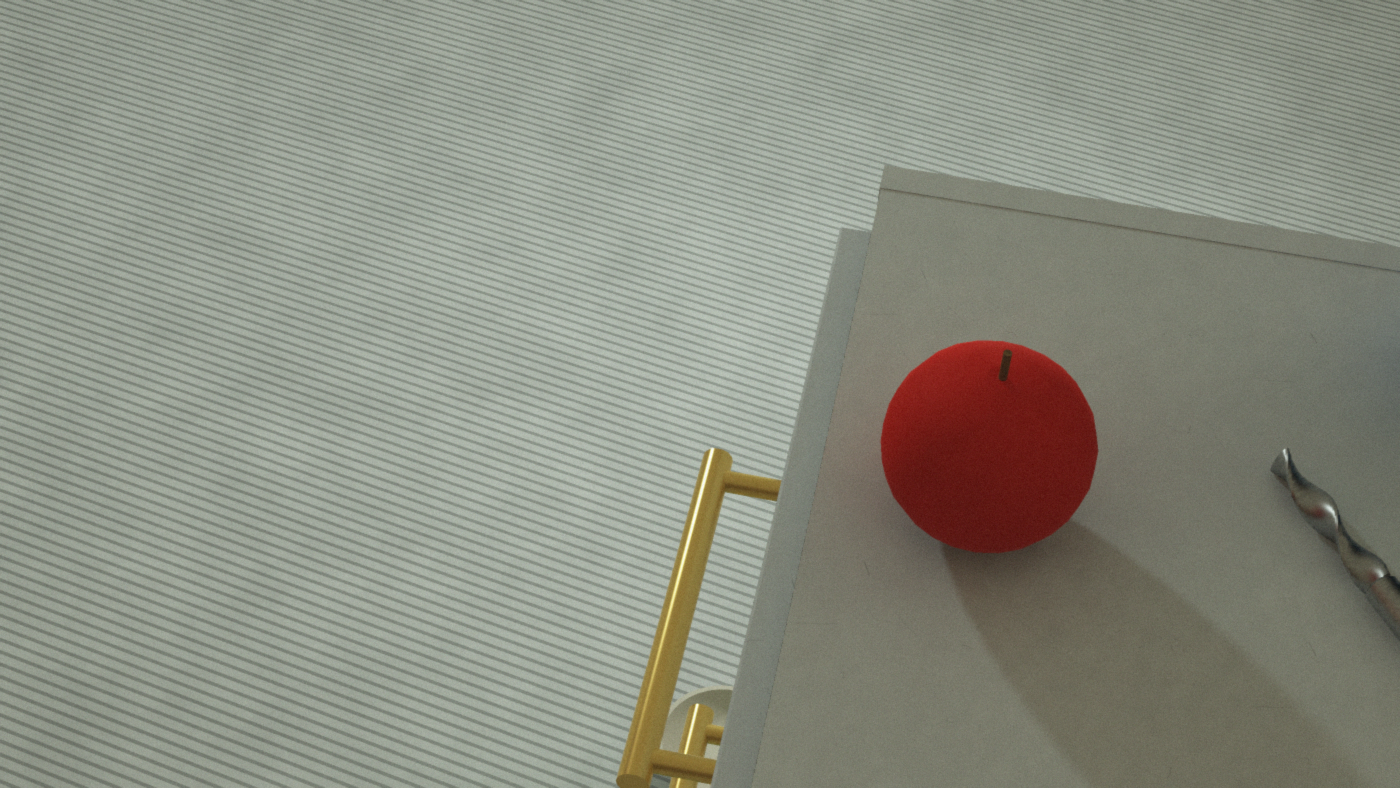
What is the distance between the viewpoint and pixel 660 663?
2.268 ft

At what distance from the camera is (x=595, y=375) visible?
1562 mm

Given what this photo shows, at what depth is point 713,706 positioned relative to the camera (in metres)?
1.347

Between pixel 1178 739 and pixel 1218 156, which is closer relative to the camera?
pixel 1178 739

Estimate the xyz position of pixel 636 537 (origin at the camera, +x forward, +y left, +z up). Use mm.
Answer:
(1458, 44, -99)

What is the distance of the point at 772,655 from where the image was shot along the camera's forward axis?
2.015 feet

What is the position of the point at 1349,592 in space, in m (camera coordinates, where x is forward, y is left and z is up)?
(0.620, -0.190, -0.058)

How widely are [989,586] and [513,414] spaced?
0.943 metres

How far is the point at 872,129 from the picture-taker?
176.7cm

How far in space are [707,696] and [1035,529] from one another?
0.768 meters

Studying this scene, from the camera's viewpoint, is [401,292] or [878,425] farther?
[401,292]

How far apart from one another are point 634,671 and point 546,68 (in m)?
0.632

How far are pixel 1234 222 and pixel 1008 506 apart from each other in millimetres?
193

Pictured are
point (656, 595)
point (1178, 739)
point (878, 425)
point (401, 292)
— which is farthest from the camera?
point (401, 292)

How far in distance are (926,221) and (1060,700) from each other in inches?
7.82

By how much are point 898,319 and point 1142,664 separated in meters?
0.149

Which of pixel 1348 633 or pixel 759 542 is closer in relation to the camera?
pixel 1348 633

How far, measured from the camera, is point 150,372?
5.075 feet

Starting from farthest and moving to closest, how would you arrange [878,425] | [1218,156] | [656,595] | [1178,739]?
[1218,156], [656,595], [878,425], [1178,739]

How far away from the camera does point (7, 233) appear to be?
164.2 centimetres

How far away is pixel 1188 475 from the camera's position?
25.54 inches

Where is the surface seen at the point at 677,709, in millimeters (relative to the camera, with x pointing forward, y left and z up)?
(1335, 14, -199)

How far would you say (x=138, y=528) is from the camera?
144.7 centimetres
